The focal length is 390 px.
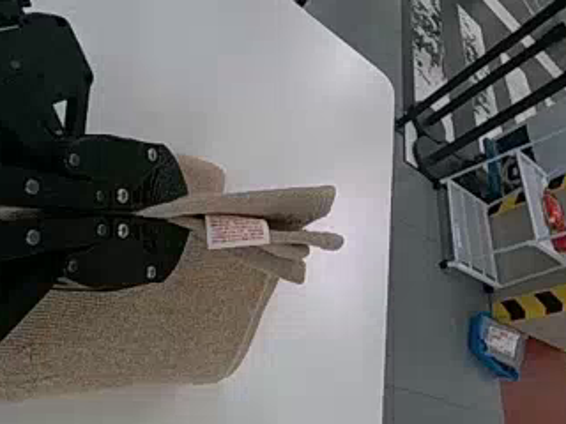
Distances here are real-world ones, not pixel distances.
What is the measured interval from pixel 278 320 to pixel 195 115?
0.240 m

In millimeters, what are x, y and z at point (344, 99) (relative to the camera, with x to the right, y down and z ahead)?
(97, -178, 600)

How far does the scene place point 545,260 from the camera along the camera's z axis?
185.0 cm

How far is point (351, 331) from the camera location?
0.435 meters

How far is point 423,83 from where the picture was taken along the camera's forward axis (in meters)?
2.646

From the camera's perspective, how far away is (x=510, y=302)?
1.965 m

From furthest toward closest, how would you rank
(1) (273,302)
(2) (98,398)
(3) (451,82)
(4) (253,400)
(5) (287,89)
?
(3) (451,82) → (5) (287,89) → (1) (273,302) → (4) (253,400) → (2) (98,398)

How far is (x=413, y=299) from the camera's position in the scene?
1729mm

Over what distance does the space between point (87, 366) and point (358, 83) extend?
0.552 metres

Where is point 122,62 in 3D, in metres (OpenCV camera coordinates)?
(-0.165, -0.155, 0.412)

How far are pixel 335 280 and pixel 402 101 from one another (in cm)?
219.1

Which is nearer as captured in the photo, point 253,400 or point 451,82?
point 253,400

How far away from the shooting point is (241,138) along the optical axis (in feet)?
1.504

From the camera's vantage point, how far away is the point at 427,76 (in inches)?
107.40

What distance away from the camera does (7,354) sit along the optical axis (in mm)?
255

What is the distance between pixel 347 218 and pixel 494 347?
5.635 feet

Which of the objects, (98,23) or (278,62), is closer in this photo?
(98,23)

